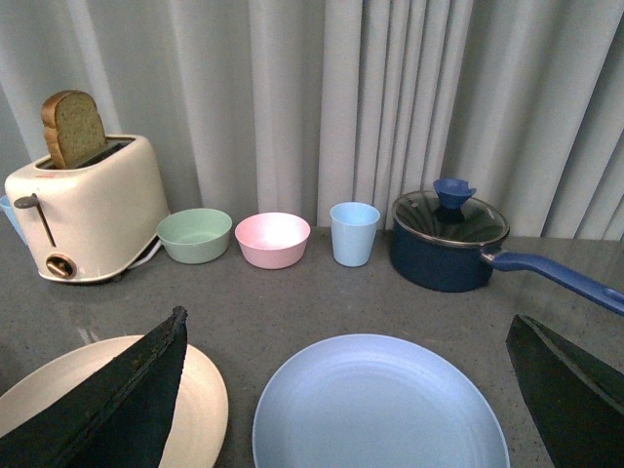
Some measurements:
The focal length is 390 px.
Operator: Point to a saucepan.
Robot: (444, 264)
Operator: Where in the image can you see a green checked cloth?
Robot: no green checked cloth in view
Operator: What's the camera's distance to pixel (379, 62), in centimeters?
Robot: 55.0
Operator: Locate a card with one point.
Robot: no card visible
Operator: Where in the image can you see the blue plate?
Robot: (380, 408)
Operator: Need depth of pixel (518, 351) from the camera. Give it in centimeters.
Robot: 9.6
